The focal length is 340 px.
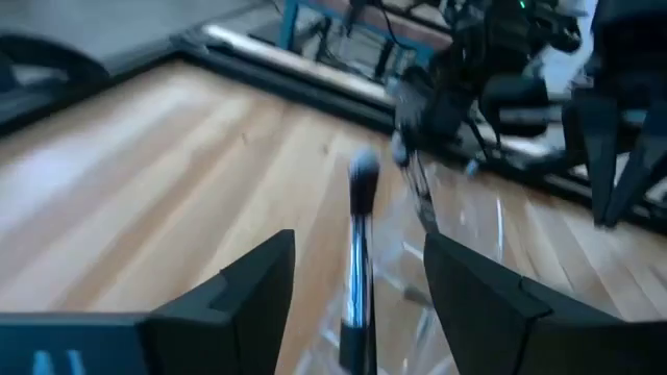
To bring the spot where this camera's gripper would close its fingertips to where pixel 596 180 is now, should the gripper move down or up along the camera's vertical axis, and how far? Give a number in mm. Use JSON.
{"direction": "up", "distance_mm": 25}

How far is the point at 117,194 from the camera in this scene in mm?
247

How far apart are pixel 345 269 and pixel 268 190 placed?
0.101 m

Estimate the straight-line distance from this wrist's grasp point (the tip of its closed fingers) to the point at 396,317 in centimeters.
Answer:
14.8

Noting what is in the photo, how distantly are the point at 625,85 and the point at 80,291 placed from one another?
1.152 ft

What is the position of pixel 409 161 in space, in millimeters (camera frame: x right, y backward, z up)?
(91, -419, 35)

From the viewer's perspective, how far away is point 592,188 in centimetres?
20.4

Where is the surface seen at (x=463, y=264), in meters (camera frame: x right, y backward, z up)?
(0.031, -0.082, -0.018)

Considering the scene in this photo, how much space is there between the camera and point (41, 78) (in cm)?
30.6

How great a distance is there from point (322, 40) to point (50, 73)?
82.20 inches

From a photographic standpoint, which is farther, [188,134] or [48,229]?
[188,134]

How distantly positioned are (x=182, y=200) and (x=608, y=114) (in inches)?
11.76

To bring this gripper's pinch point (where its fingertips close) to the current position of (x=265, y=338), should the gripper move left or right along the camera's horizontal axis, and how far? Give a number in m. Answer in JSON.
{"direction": "left", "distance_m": 0.025}

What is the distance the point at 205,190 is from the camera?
278mm

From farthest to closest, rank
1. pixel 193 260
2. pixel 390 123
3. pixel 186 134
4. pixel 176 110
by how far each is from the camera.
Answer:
pixel 390 123 → pixel 176 110 → pixel 186 134 → pixel 193 260

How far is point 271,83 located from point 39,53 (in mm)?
235

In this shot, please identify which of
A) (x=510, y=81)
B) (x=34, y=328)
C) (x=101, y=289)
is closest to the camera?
(x=34, y=328)

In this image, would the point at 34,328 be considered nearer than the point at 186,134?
Yes

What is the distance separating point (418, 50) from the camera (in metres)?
1.346

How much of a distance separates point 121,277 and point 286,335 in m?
0.105

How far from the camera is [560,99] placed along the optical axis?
0.248 metres

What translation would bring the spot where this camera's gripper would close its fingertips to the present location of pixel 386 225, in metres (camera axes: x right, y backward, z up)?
(0.036, -0.202, -0.013)

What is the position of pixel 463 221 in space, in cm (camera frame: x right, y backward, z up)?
(13.4, -35.3, -3.2)

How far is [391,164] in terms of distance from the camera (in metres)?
0.401

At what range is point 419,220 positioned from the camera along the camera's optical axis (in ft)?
1.091

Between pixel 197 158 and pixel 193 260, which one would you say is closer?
pixel 193 260

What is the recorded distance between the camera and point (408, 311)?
0.242m
